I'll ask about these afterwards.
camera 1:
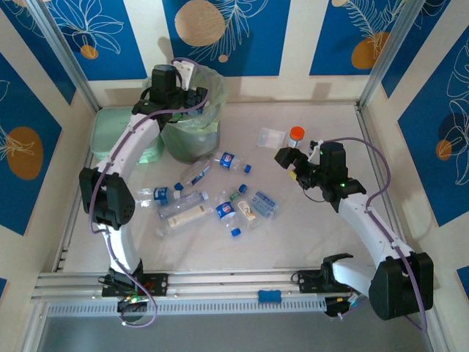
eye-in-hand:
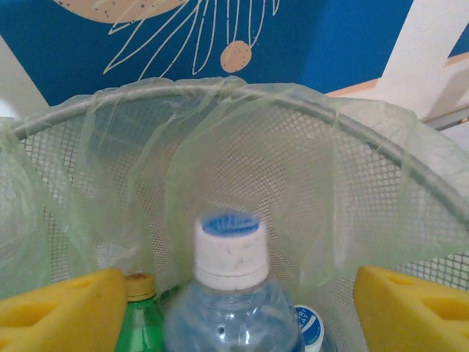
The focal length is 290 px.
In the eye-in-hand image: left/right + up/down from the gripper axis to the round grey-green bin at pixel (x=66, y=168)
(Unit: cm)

left by 10.1cm, up by 0.3cm

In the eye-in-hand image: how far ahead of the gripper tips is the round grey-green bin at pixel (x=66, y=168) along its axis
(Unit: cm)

8.3cm

